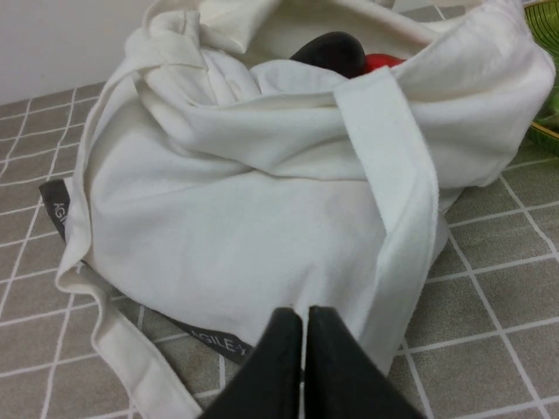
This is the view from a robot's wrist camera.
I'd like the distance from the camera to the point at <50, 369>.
The point at <50, 369> is at a depth of 29.2 centimetres.
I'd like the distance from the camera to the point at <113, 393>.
The point at <113, 393> is at a depth of 27.3 centimetres.
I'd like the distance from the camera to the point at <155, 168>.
The point at <155, 168> is at a depth of 24.0 centimetres.
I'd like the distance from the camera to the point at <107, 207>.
The point at <107, 207> is at a depth of 24.6 centimetres.
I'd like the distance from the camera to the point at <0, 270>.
The point at <0, 270> is at a depth of 36.7 centimetres.
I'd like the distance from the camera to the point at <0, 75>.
The point at <0, 75> is at a depth of 55.8 centimetres.
